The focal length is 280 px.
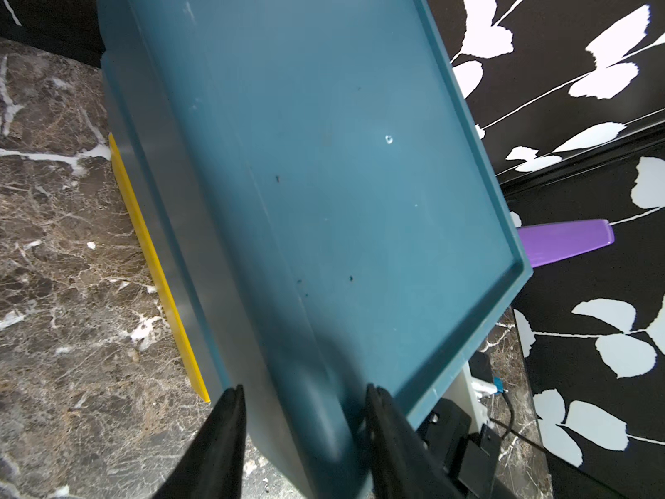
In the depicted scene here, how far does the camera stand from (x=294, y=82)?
0.355 ft

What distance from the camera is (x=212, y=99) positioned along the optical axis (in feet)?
0.261

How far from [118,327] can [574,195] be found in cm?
84.2

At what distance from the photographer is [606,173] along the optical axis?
612 millimetres

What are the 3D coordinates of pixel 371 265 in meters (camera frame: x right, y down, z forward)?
(0.015, 0.006, 0.115)

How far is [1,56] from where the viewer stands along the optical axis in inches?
8.49

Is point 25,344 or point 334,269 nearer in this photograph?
point 334,269

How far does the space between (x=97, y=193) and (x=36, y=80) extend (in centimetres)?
10.8

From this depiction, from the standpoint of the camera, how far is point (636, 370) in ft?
1.886

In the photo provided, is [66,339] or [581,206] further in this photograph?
[581,206]

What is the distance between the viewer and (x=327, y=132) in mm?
114

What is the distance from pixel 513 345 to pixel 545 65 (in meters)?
0.487

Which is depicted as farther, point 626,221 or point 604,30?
point 626,221

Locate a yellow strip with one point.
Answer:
(157, 280)

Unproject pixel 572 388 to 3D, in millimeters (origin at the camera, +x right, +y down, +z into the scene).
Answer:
(504, 274, 643)

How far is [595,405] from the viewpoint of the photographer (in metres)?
0.616

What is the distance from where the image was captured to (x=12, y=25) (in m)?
0.227

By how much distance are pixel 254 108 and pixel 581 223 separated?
1.848 feet
